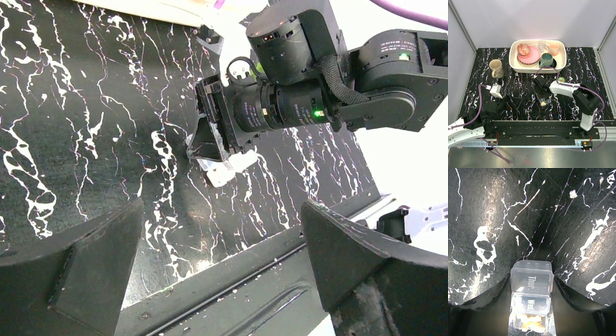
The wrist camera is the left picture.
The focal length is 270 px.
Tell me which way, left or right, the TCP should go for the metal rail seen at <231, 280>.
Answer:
Right.
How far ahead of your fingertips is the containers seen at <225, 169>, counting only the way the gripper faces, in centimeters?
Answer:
18.0 centimeters.
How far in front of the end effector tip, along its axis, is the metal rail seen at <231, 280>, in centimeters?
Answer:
4.9 centimeters.
